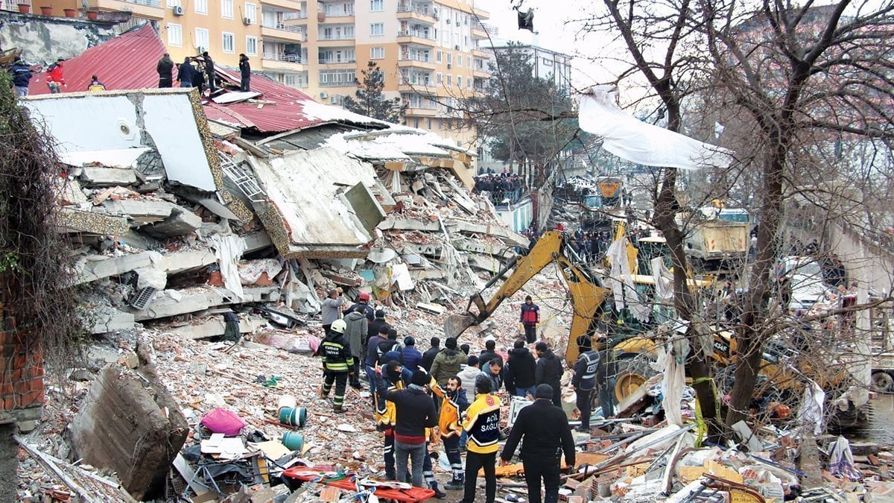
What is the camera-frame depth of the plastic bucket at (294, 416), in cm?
1098.4
